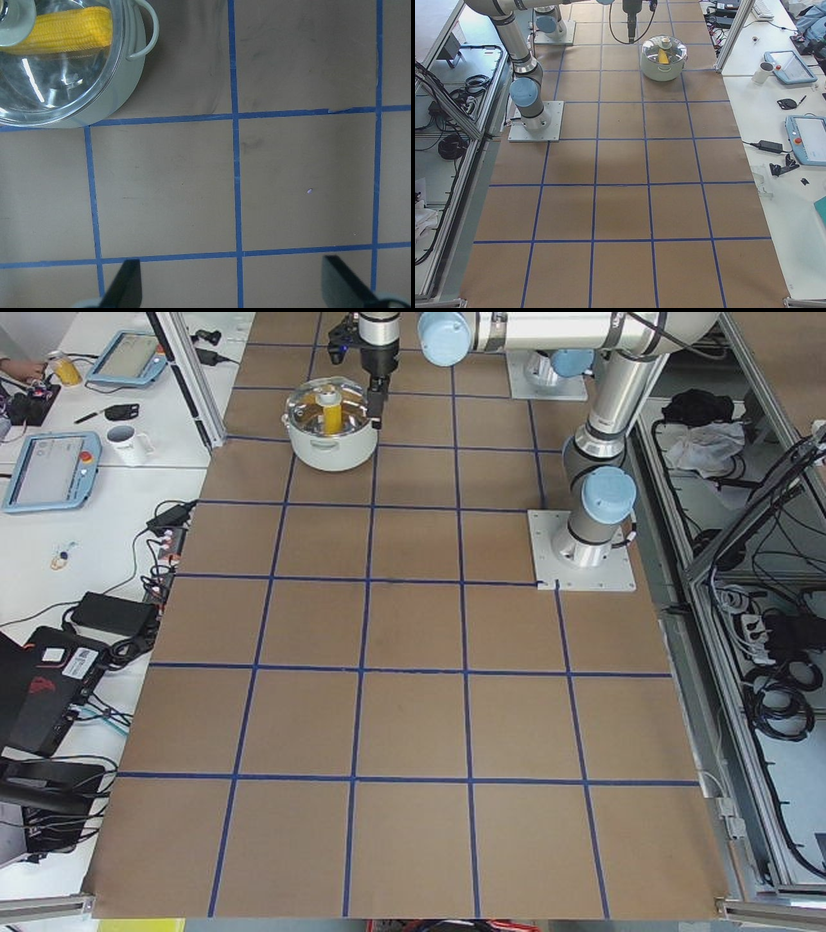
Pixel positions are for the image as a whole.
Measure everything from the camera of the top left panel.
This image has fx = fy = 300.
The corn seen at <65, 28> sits 15 inches from the gripper's fingertips.
